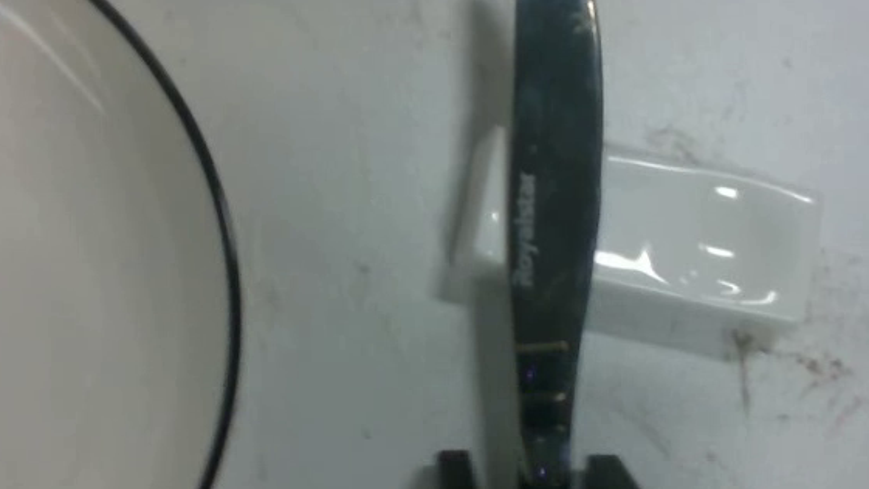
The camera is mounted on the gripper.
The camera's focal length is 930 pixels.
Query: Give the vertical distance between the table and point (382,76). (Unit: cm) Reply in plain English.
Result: Its height is 0.0 centimetres.
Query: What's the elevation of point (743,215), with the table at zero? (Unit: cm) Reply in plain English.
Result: It's 1.5 centimetres up.
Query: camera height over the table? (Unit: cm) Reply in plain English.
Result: It's 19.9 centimetres up.
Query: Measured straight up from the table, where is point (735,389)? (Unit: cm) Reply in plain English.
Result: Its height is 0.0 centimetres.
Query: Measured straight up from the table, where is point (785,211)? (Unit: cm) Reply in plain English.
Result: Its height is 1.5 centimetres.
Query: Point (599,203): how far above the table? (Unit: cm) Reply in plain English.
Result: It's 1.9 centimetres up.
